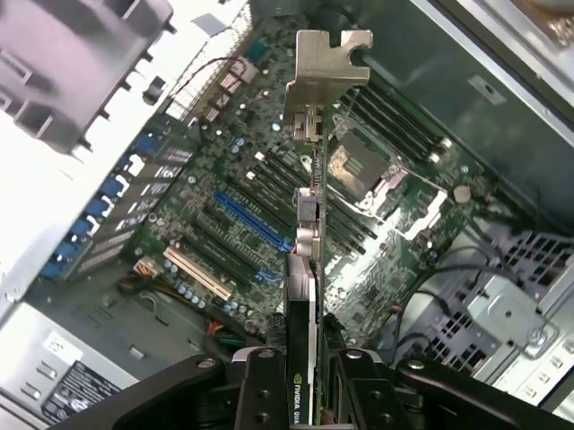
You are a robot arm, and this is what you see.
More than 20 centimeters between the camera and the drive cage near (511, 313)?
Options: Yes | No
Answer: Yes
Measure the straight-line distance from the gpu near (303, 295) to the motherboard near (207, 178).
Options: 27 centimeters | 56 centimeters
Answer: 27 centimeters
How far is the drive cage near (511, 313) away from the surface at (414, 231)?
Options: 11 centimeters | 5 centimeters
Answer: 11 centimeters
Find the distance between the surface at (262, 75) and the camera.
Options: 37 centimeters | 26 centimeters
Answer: 37 centimeters
